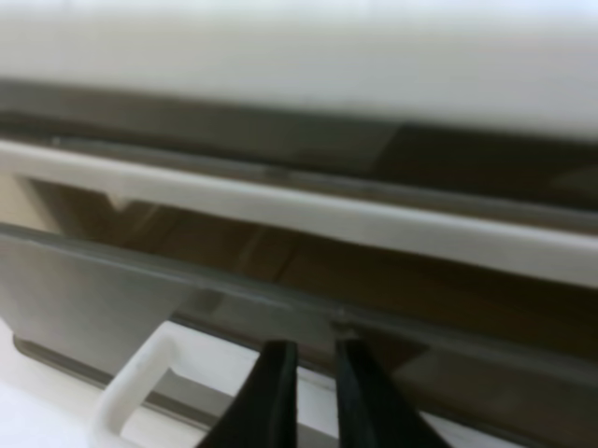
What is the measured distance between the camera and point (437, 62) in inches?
3.49

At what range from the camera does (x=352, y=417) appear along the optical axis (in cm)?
10.1

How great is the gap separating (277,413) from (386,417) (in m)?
0.018

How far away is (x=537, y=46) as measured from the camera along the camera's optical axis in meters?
0.083

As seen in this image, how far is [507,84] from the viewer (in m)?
0.087

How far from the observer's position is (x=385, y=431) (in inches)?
3.23

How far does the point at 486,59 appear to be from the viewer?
8.5cm

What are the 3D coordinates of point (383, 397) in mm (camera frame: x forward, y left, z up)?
(91, -13, -28)

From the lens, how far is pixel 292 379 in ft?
0.365

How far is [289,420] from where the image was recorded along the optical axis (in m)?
0.108

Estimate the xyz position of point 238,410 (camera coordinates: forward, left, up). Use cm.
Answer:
(8.9, 1.0, -2.9)

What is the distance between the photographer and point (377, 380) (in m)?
0.097

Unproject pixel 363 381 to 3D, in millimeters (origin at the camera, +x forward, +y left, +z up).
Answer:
(97, -11, -26)
